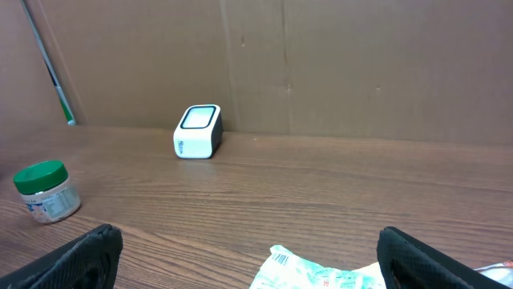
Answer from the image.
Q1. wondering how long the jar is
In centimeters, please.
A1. 9.9 cm

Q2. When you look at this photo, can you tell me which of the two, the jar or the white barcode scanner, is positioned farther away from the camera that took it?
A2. the white barcode scanner

